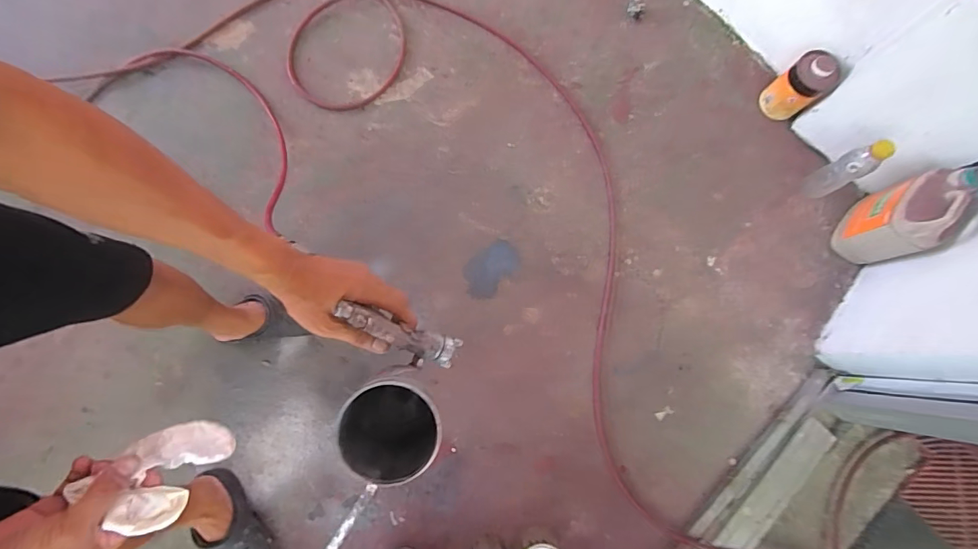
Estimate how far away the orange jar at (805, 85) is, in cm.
107.7
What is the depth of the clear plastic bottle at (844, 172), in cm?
101.9
